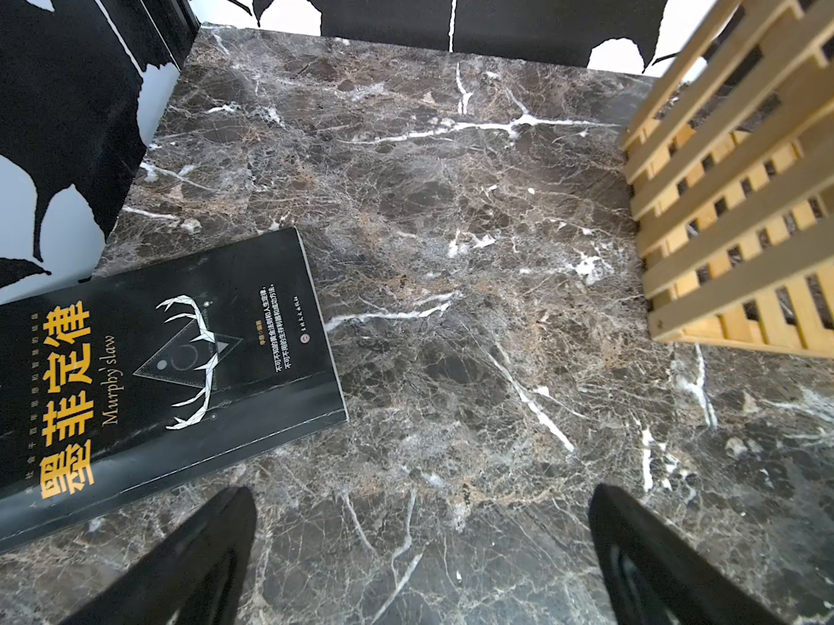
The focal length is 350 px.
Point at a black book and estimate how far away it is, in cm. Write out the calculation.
Location: (145, 379)
Edge pixels: (108, 276), (165, 488)
Span in pixels = √((165 - 108)² + (488 - 276)²) = 220 px
True span ≈ 14.8 cm
Distance = focal length · true span / span in pixels = 350 · 14.8 / 220 = 23.5 cm
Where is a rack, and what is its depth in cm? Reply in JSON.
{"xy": [773, 216], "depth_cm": 19.7}
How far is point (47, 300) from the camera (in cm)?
24.5
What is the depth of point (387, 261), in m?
0.29
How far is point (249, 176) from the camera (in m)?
0.31
